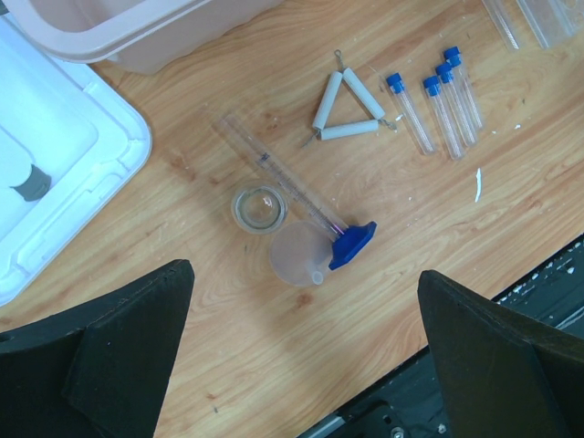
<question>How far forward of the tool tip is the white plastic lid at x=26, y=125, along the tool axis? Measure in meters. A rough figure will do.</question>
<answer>0.19 meters</answer>
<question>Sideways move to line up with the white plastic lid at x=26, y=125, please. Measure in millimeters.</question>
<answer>left 242 millimeters</answer>
